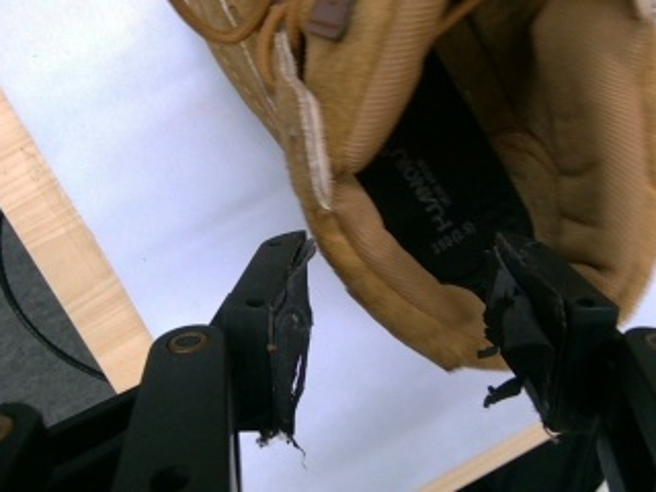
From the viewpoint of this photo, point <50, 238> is 278 mm away.
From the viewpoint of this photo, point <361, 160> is 100 mm away.
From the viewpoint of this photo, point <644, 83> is 102 mm away.
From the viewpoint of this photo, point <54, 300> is 917 mm away.
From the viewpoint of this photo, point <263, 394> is 79 mm away.
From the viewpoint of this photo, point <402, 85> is 94 mm away.
